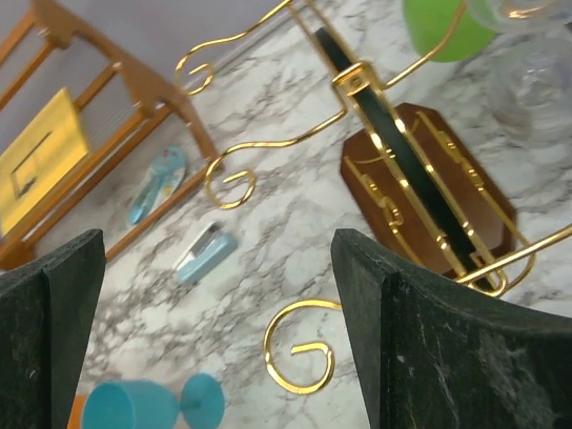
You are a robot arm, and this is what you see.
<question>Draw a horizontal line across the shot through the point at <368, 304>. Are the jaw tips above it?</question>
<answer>yes</answer>
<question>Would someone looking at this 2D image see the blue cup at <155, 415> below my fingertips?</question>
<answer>yes</answer>
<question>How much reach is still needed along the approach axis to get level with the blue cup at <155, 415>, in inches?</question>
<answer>0.4 in</answer>
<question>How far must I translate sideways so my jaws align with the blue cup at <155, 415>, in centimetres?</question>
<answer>8.1 cm to the left</answer>
